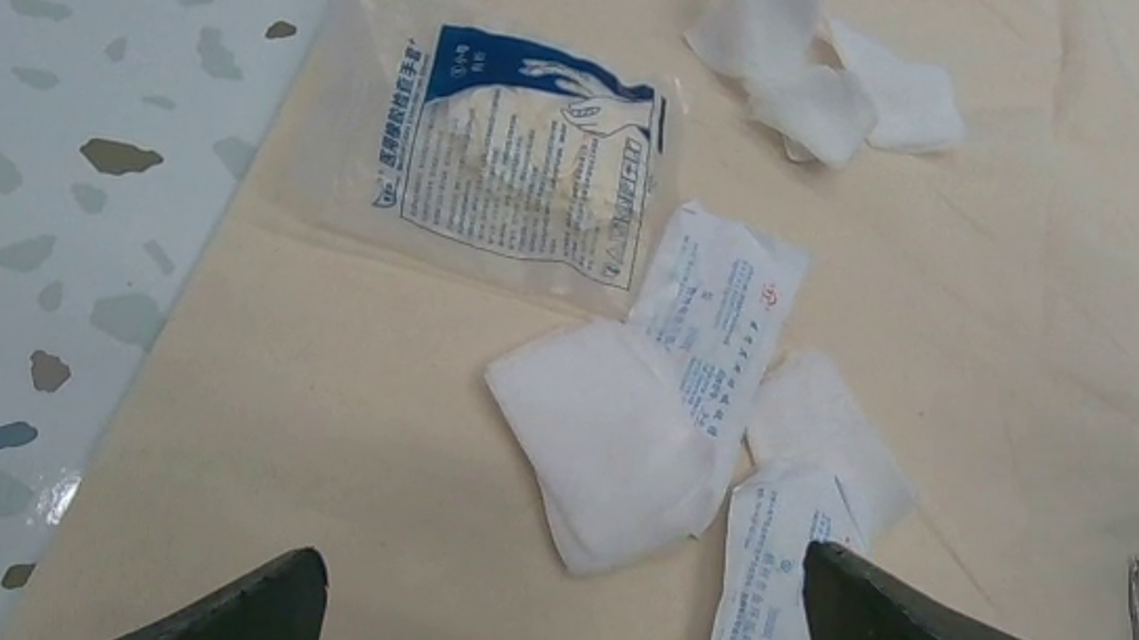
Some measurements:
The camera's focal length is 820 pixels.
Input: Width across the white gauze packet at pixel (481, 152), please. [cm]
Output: 11.7 cm
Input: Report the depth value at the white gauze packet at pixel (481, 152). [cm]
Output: 25.9 cm
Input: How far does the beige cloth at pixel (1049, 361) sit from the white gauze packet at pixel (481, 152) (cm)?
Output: 24.9 cm
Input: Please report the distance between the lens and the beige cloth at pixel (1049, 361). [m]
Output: 0.342 m
